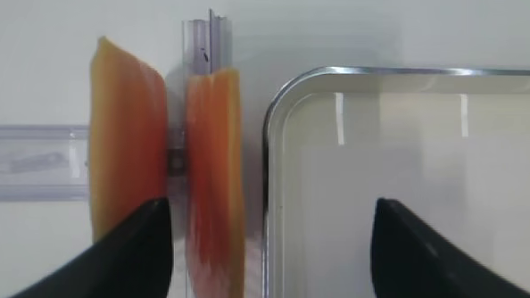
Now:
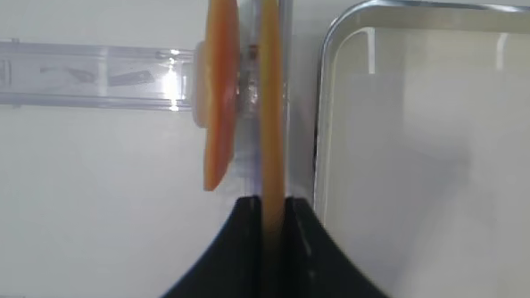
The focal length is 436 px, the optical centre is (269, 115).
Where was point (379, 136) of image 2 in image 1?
[341, 217]
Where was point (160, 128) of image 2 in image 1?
[76, 221]
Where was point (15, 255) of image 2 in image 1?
out of view
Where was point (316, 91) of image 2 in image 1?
[265, 168]
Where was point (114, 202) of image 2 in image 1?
out of view
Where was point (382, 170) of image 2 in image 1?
[347, 257]
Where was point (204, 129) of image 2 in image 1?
hidden
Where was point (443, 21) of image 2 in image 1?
[407, 85]
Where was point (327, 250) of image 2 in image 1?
on the gripper
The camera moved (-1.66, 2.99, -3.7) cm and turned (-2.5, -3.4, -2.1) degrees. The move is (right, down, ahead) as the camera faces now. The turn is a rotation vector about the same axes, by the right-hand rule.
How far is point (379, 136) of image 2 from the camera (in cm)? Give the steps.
Same point in image 1: (341, 217)
Lens distortion: small
Without the rotation = (341, 217) rotated by (2.5, 3.4, 2.1) degrees = (364, 201)
Shift in y = 201 - 136 = 65 px
Pixels from centre = 201 - 115 = 86 px
Depth = (focal length * move down - pixels from centre * move ahead) / shift = (436 * 2.99 - 86 * (-3.7)) / 65 = (1303.64 - (-318.2)) / 65 = 1621.84 / 65 = 25.0 cm
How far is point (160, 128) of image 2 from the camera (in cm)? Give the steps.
Same point in image 1: (76, 221)
Lens distortion: small
Without the rotation = (76, 221) rotated by (2.5, 3.4, 2.1) degrees = (105, 192)
Shift in y = 192 - 128 = 64 px
Pixels from centre = 192 - 115 = 77 px
Depth = (focal length * move down - pixels from centre * move ahead) / shift = (436 * 2.99 - 77 * (-3.7)) / 64 = (1303.64 - (-284.9)) / 64 = 1588.54 / 64 = 24.8 cm
